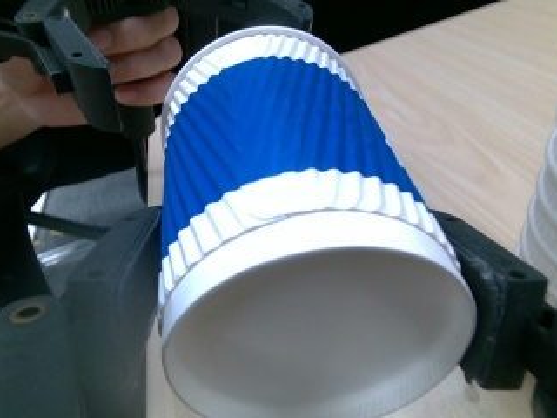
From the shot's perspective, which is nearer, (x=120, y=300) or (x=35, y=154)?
(x=120, y=300)

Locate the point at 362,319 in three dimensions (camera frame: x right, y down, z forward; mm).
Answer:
(14, 19, 66)

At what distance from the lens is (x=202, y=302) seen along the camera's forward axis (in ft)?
0.179

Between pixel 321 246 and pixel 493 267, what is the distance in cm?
3.5

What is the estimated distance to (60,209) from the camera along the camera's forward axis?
5.041 feet

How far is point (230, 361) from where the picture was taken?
0.221 ft

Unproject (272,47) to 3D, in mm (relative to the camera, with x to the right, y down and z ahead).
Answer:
(-2, -40, 94)

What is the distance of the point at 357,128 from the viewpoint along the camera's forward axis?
0.077m

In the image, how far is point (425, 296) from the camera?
64mm

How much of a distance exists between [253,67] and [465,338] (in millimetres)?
71

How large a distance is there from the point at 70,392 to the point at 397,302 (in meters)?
0.050

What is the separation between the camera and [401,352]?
0.243 ft

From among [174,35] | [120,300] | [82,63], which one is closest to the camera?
[120,300]

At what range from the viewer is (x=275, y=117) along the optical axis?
0.072 meters

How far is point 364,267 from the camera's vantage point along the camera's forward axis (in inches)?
2.25

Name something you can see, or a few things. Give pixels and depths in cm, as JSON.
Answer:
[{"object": "cup", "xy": [284, 147], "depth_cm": 6.6}]

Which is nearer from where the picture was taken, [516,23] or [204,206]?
[204,206]

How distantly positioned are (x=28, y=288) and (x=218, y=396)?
1.513ft
